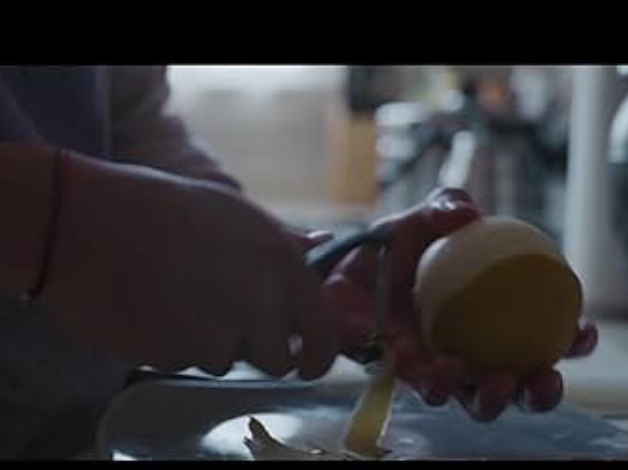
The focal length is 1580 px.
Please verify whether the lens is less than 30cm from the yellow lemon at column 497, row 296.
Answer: no
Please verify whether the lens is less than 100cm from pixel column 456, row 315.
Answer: yes
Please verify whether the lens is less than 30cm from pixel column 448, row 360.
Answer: no
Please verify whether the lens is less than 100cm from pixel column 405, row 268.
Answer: yes
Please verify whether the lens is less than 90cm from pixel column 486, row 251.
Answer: yes
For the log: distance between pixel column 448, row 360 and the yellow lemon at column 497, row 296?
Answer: 3.6cm
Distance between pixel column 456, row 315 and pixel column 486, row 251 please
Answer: 3.1cm
